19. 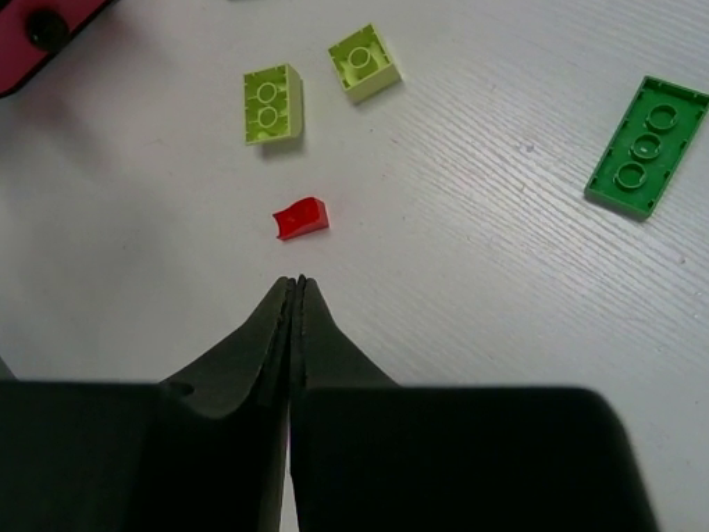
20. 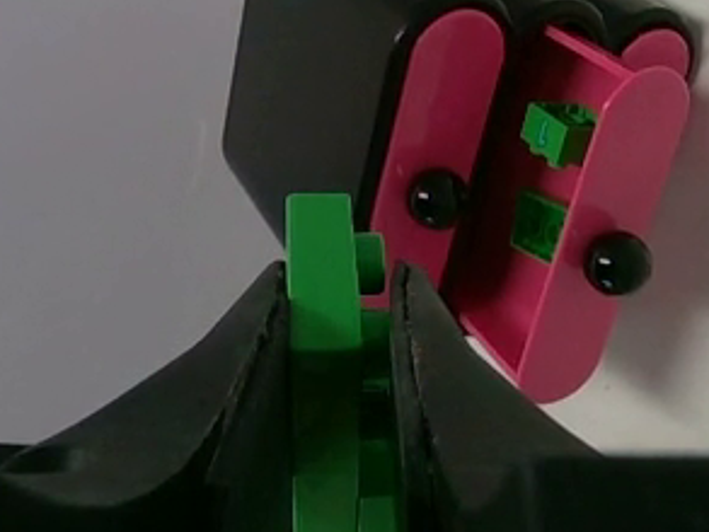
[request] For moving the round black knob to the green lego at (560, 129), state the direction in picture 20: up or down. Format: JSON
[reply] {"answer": "up"}
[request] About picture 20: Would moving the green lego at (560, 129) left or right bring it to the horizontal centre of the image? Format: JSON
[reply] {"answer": "left"}
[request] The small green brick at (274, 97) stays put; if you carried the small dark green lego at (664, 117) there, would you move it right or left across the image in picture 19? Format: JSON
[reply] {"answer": "left"}
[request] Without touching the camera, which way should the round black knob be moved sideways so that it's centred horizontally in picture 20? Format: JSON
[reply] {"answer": "left"}
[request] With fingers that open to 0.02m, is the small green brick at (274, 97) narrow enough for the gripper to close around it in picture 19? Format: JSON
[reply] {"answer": false}
